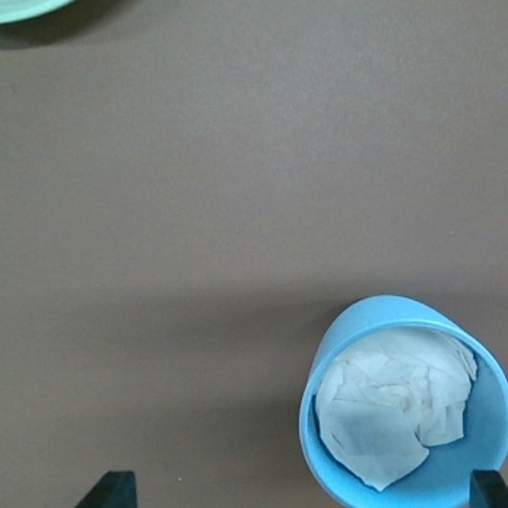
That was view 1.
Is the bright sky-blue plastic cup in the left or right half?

right

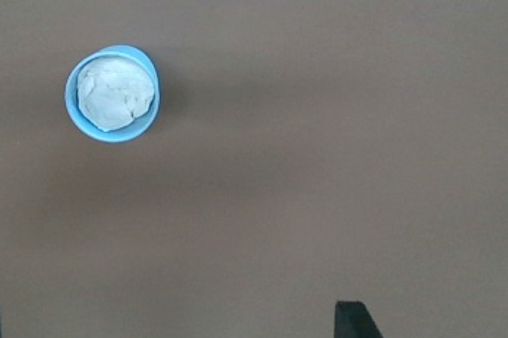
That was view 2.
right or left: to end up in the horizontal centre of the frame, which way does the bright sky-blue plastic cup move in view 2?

right

